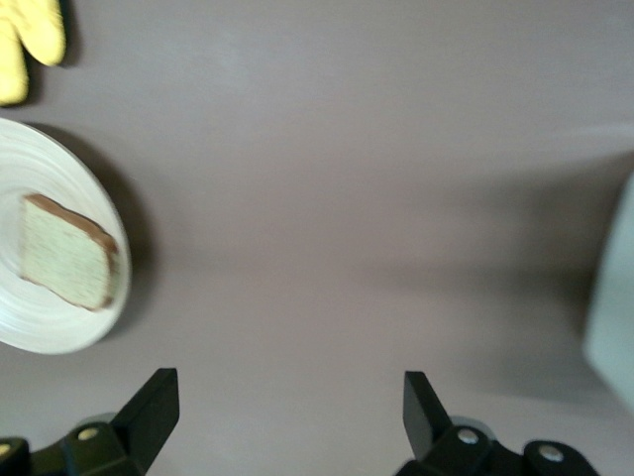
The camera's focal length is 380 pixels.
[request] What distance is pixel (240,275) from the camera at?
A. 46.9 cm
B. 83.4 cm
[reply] A
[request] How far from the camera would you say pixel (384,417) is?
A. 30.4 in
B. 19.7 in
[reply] B
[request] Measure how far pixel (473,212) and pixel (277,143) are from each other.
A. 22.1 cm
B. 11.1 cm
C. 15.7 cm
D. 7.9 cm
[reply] A
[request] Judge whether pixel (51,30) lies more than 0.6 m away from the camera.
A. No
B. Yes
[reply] A
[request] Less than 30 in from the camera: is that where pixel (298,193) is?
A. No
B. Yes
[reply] B
